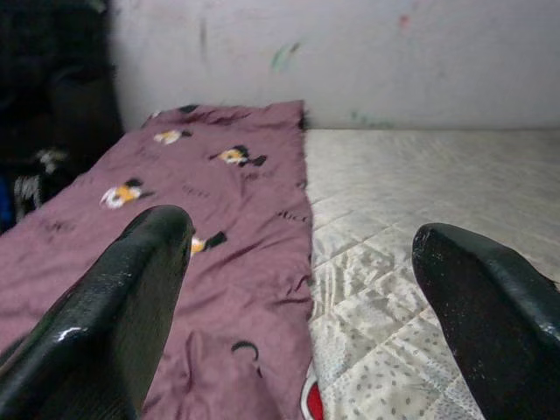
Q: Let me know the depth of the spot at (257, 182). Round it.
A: approximately 37in
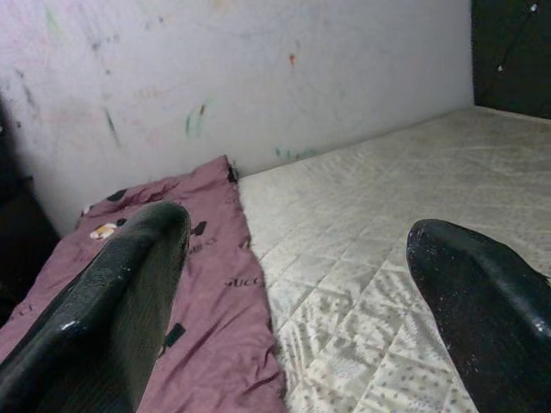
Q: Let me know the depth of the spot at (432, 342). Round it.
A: approximately 21in
